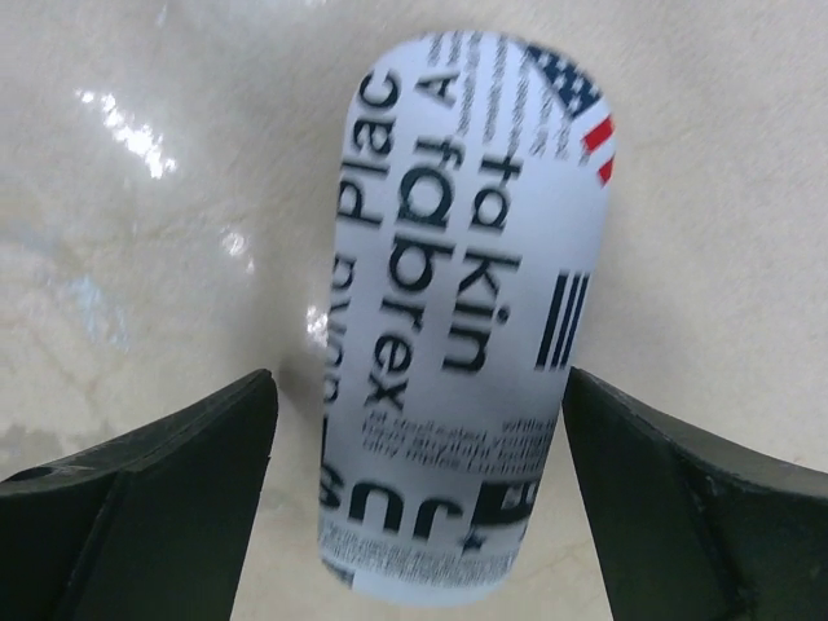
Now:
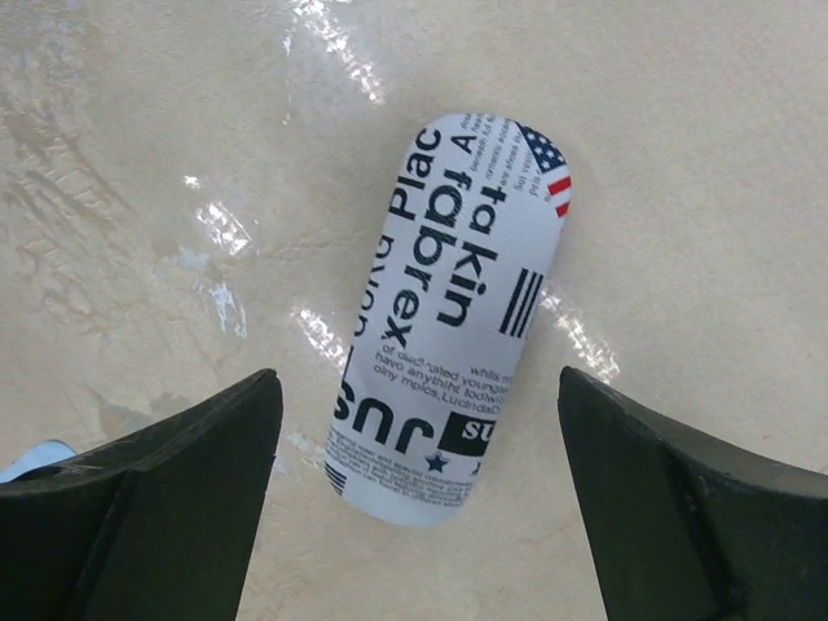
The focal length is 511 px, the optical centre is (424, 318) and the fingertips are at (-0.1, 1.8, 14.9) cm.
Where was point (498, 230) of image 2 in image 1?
[516, 224]
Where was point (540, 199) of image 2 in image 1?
[572, 165]
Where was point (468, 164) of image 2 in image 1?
[453, 126]
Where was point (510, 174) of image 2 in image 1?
[521, 131]
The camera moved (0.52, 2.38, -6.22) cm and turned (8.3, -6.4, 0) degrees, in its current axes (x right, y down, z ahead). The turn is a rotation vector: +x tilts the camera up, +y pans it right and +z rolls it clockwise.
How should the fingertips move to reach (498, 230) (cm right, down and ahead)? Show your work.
Match in image 1: (516, 224)
Lens distortion: small
Corrected for the turn = (516, 224) rotated by (-8.3, 6.4, 0) degrees = (574, 298)
Disparity in x = 574 - 498 = 76 px
Pixels from centre = 574 - 424 = 150 px
Depth = (focal length * move right - pixels from centre * move ahead) / disparity = (511 * 0.52 - 150 * (-6.22)) / 76 = (265.72 - (-933)) / 76 = 1198.72 / 76 = 15.8 cm
Right of the camera = (x - centre x) * depth / focal length = (498 - 424) * 15.8 / 511 = 2.3 cm
Down from the camera = (y - centre y) * depth / focal length = (230 - 318) * 15.8 / 511 = -2.7 cm
Offset = (right, down, depth) - fingertips = (2.3, -2.7, 15.8) - (-0.1, 1.8, 14.9) = (2.4, -4.5, 0.9) cm
Is that point where the fingertips would close? no
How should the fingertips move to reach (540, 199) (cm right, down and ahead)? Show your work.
Match in image 1: (572, 165)
Lens distortion: small
Corrected for the turn = (572, 165) rotated by (-8.3, 6.4, 0) degrees = (630, 239)
Disparity in x = 630 - 540 = 90 px
Pixels from centre = 630 - 424 = 206 px
Depth = (focal length * move right - pixels from centre * move ahead) / disparity = (511 * 0.52 - 206 * (-6.22)) / 90 = (265.72 - (-1281.32)) / 90 = 1547.04 / 90 = 17.2 cm
Right of the camera = (x - centre x) * depth / focal length = (540 - 424) * 17.2 / 511 = 3.9 cm
Down from the camera = (y - centre y) * depth / focal length = (199 - 318) * 17.2 / 511 = -4.0 cm
Offset = (right, down, depth) - fingertips = (3.9, -4.0, 17.2) - (-0.1, 1.8, 14.9) = (4.0, -5.8, 2.3) cm
Is that point where the fingertips would close? no
